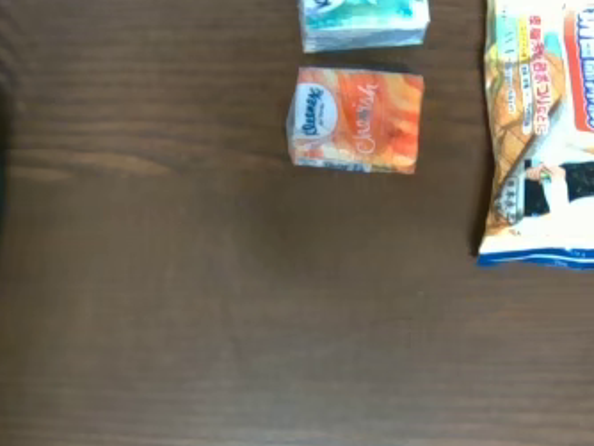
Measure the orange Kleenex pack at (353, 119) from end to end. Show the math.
Actual span ≈ 7.3 cm
Endpoints: (289, 115), (419, 125)
Apparent span = √((419 − 289)² + (125 − 115)²) = 130 px
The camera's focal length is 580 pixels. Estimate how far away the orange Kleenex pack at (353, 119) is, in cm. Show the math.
Depth = focal length × actual span ÷ apparent span = 580 × 7.3 ÷ 130 = 32.6 cm
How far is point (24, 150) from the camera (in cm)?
36.0
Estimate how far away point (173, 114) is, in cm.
35.8
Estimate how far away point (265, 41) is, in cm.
36.0
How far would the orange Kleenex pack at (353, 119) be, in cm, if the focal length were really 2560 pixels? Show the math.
Depth = focal length × actual span ÷ apparent span = 2560 × 7.3 ÷ 130 = 143.8 cm
